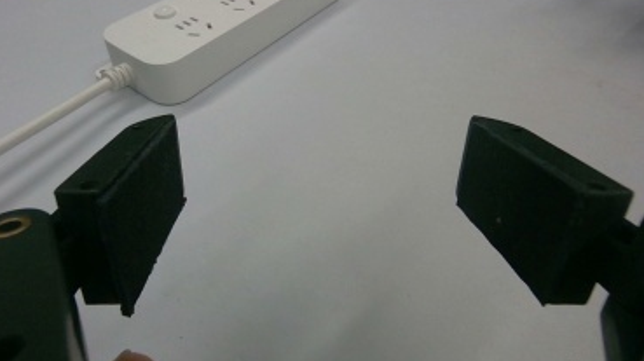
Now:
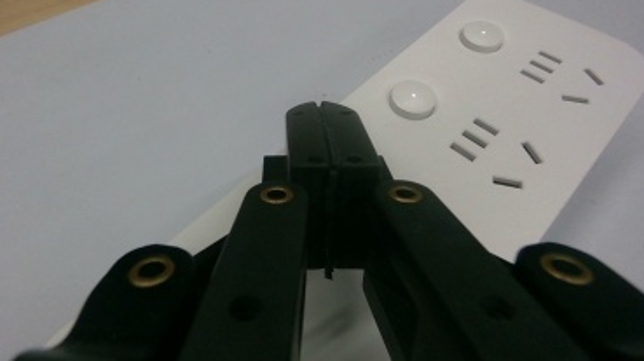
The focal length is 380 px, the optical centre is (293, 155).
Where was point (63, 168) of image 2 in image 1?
[88, 23]
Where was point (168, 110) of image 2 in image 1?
[140, 3]
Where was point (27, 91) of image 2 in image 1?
[60, 0]
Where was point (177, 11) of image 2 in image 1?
out of view
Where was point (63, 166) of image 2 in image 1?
[88, 22]
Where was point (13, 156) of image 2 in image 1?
[60, 21]
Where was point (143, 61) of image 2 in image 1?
out of view
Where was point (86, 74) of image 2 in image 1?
out of view
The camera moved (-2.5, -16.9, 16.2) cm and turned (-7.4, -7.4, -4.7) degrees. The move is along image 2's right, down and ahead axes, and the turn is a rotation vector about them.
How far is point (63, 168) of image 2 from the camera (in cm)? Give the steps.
Match in image 1: (88, 23)
Lens distortion: small
Without the rotation = (88, 23) rotated by (7.4, 7.4, 4.7) degrees = (151, -40)
Parallax in y = -40 - 168 = -208 px
Pixels from centre = -40 - 155 = -195 px
Depth = (focal length × move down - pixels from centre × move ahead) / parallax = (380 × (-16.9) - (-195) × 16.2) / (-208) = (-6422 - (-3159)) / (-208) = -3263 / (-208) = 15.7 cm
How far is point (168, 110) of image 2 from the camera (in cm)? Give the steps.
Match in image 1: (140, 3)
Lens distortion: small
Without the rotation = (140, 3) rotated by (7.4, 7.4, 4.7) degrees = (202, -60)
Parallax in y = -60 - 110 = -170 px
Pixels from centre = -60 - 155 = -215 px
Depth = (focal length × move down - pixels from centre × move ahead) / parallax = (380 × (-16.9) - (-215) × 16.2) / (-170) = (-6422 - (-3483)) / (-170) = -2939 / (-170) = 17.3 cm
